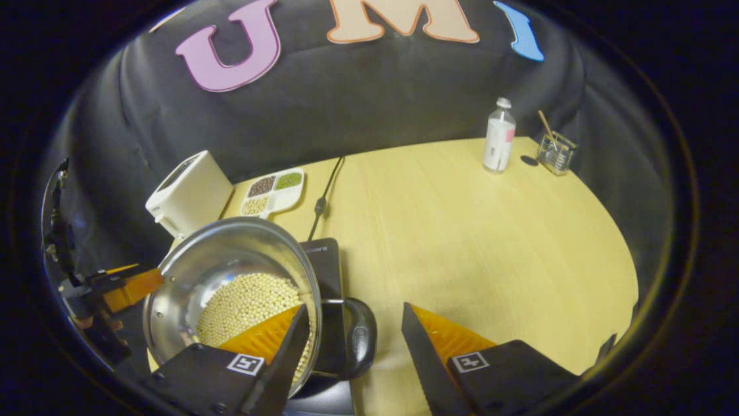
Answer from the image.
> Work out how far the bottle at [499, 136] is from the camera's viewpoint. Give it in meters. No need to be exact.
0.35m
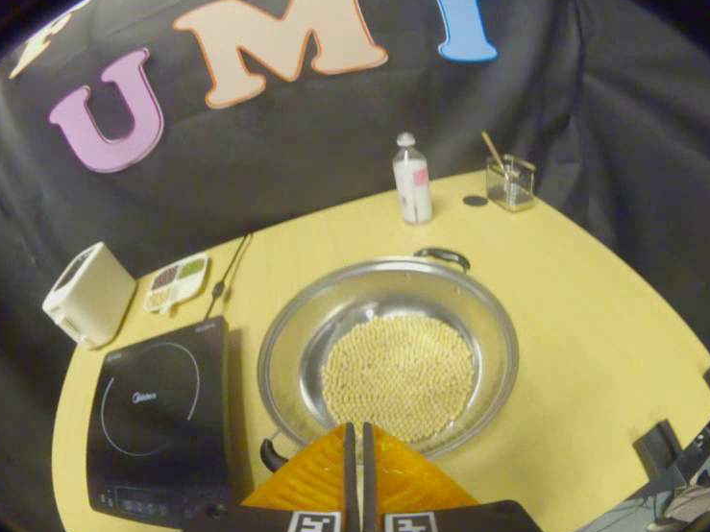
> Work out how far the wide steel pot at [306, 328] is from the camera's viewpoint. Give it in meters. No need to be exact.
0.37m
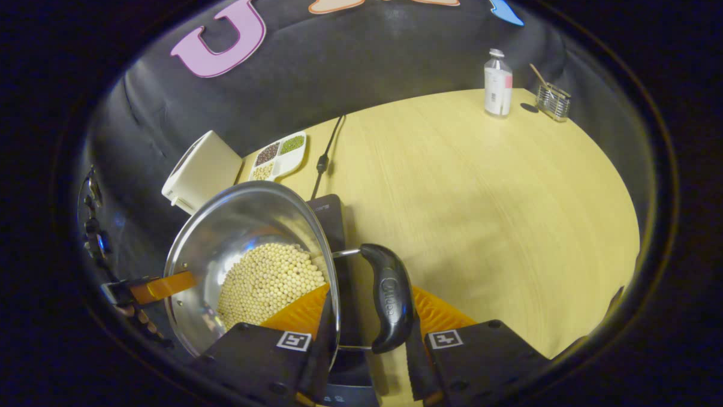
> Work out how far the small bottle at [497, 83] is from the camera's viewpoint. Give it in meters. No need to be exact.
0.23m
